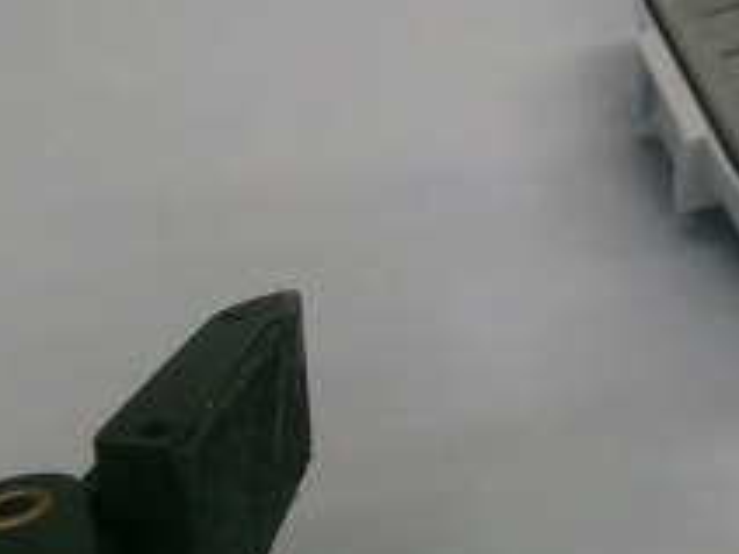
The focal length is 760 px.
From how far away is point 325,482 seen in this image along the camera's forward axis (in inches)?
5.68

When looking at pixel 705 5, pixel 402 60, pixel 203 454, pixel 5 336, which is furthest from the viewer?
pixel 402 60

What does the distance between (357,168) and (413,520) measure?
0.09 metres

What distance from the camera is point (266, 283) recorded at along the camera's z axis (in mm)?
172

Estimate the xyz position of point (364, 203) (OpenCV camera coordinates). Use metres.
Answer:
(-0.001, -0.018, 0.185)

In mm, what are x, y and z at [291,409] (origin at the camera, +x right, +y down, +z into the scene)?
(-9, 16, 95)

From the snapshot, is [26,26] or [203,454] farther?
[26,26]

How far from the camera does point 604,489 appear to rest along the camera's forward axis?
0.14 metres

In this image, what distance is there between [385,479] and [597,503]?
0.135ft

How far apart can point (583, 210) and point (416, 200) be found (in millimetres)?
42

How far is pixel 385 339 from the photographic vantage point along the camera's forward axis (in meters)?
0.16

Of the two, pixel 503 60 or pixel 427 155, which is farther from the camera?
pixel 503 60

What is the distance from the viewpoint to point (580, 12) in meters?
0.23

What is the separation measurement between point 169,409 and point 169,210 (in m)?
0.12

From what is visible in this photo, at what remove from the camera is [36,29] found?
22.4cm

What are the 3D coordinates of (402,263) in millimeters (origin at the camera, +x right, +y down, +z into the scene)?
(8, -3, 174)

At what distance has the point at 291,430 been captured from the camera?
9.6cm

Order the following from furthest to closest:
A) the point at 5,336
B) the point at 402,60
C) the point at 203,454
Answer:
the point at 402,60 → the point at 5,336 → the point at 203,454

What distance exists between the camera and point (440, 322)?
6.49 inches

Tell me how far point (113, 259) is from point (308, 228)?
0.04 metres

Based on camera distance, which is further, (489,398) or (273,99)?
(273,99)

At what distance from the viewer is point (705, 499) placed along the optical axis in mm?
139

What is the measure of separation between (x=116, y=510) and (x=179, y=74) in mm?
164
